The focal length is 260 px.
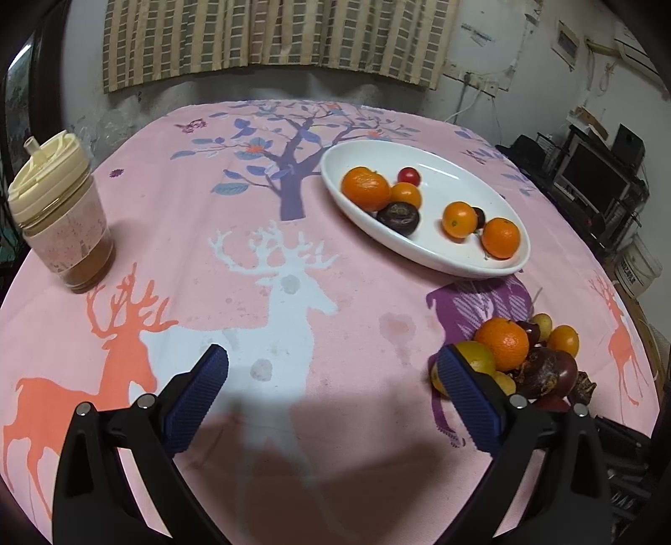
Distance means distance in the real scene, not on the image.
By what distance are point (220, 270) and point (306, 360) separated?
9.4 centimetres

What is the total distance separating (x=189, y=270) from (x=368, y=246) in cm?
14.8

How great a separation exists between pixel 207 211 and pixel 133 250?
82 mm

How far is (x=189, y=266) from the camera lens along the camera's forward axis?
0.589ft

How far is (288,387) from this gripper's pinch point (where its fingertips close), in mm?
39

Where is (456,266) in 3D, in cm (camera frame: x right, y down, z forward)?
(9.2, -0.7, 17.5)

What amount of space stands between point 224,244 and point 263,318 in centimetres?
7.9

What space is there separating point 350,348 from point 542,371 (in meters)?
0.14

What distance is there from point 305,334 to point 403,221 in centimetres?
12.2

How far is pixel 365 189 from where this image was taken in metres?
0.20

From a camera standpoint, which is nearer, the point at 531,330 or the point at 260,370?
the point at 260,370

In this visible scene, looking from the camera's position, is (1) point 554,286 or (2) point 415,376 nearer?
(2) point 415,376

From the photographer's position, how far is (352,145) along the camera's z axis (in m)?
0.30

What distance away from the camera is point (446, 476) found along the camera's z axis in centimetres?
10.7

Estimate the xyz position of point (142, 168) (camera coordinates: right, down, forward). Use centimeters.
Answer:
(-26.5, -15.1, 26.6)

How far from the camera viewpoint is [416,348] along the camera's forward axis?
166mm

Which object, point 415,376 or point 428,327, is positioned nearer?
point 415,376

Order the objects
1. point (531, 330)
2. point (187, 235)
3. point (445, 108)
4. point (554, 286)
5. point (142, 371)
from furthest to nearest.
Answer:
point (445, 108)
point (554, 286)
point (187, 235)
point (531, 330)
point (142, 371)

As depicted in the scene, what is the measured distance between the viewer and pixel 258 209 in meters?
0.24

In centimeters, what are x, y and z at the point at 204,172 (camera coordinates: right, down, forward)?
(-15.6, -12.7, 27.1)

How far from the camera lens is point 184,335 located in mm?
144

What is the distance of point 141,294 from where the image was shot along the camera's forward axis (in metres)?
0.15

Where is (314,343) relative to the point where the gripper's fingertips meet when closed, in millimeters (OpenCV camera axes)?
(-11, 7, 28)

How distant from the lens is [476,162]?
1.519 feet

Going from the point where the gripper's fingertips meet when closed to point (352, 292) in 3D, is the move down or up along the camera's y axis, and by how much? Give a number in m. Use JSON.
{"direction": "up", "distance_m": 0.023}

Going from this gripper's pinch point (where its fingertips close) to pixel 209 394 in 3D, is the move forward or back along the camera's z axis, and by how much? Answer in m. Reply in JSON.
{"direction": "back", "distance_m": 0.042}

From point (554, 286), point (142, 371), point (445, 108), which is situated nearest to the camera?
point (142, 371)
